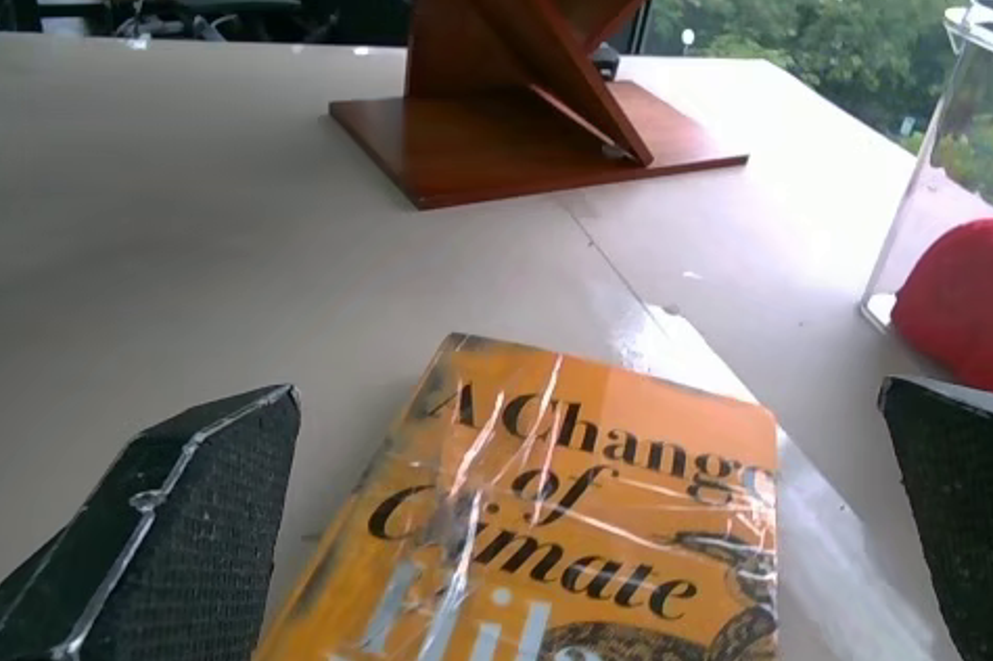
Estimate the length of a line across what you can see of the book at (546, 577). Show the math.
Physical size ≈ 13.8 cm
Edges: (304, 577), (774, 577)
Size in the image = 774 - 304 = 470 px
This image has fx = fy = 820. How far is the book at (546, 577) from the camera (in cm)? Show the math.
Distance = focal length · physical size / size in the image = 820 · 13.8 / 470 = 24.1 cm
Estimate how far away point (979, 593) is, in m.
0.080
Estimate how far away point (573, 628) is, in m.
0.223
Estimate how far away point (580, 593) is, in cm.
23.4
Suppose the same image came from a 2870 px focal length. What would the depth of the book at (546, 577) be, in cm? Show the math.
Distance = focal length · physical size / size in the image = 2870 · 13.8 / 470 = 84.3 cm
